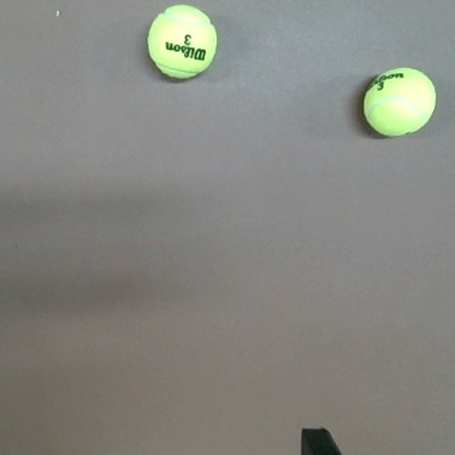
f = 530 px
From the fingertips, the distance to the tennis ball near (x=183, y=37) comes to 0.422 m.
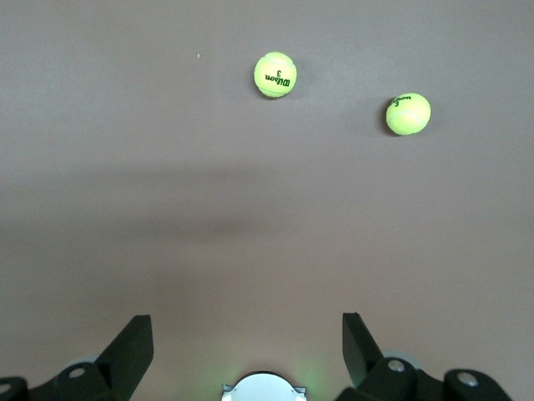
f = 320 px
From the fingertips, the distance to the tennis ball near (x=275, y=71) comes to 0.423 m.
